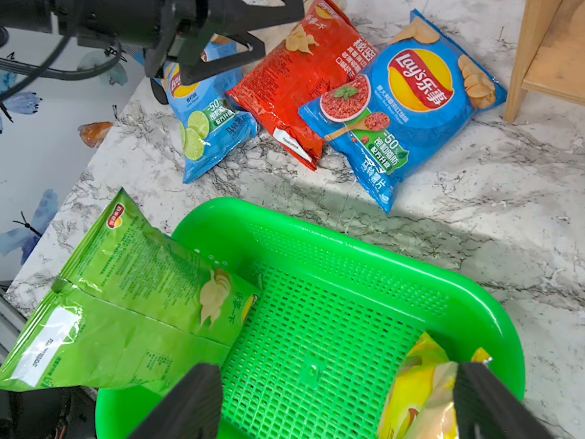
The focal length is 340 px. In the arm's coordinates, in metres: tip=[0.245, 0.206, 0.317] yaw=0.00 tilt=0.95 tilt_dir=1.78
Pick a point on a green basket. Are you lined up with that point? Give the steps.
Green basket: pixel (344, 310)
Spot straight below the gripper: (403, 377)
Gap right in the picture ~ -0.074 m
Gap up in the picture ~ 0.064 m
Picture right, in the arm's axes = (cos(yaw), sin(yaw)) = (cos(0.00), sin(0.00)) = (1.000, 0.000)
Picture up, in the arm's axes = (-sin(yaw), cos(yaw)) = (0.000, 1.000)
Move = gap right * picture right + gap up * picture up = -0.074 * (1.000, 0.000) + 0.064 * (0.000, 1.000) = (-0.074, 0.064) m
Target = tip + move = (0.245, 0.206) + (-0.074, 0.064) = (0.171, 0.270) m
Length of the move = sqrt((-0.074)**2 + 0.064**2) = 0.098 m
Lined up (within 0.02 m)? 0.098 >= 0.02, so no
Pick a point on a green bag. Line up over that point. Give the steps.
Green bag: pixel (143, 310)
Spot straight below the gripper: (403, 377)
Gap right in the picture ~ -0.225 m
Gap up in the picture ~ 0.048 m
Picture right, in the arm's axes = (cos(yaw), sin(yaw)) = (cos(0.00), sin(0.00)) = (1.000, 0.000)
Picture up, in the arm's axes = (-sin(yaw), cos(yaw)) = (0.000, 1.000)
Move = gap right * picture right + gap up * picture up = -0.225 * (1.000, 0.000) + 0.048 * (0.000, 1.000) = (-0.225, 0.048) m
Target = tip + move = (0.245, 0.206) + (-0.225, 0.048) = (0.020, 0.254) m
Length of the move = sqrt((-0.225)**2 + 0.048**2) = 0.230 m
Lined up already (within 0.02 m)? 0.230 >= 0.02, so no
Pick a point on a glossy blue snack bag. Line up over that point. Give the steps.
Glossy blue snack bag: pixel (392, 116)
Spot straight below the gripper: (403, 377)
Gap right in the picture ~ 0.007 m, ignoring height (the point only appears left of the landing spot because of the viewpoint)
Gap up in the picture ~ 0.256 m
Picture right, in the arm's axes = (cos(yaw), sin(yaw)) = (cos(0.00), sin(0.00)) = (1.000, 0.000)
Picture up, in the arm's axes = (-sin(yaw), cos(yaw)) = (0.000, 1.000)
Move = gap right * picture right + gap up * picture up = 0.007 * (1.000, 0.000) + 0.256 * (0.000, 1.000) = (0.007, 0.256) m
Target = tip + move = (0.245, 0.206) + (0.007, 0.256) = (0.252, 0.462) m
Length of the move = sqrt(0.007**2 + 0.256**2) = 0.256 m
Lined up already (within 0.02 m)? 0.256 >= 0.02, so no
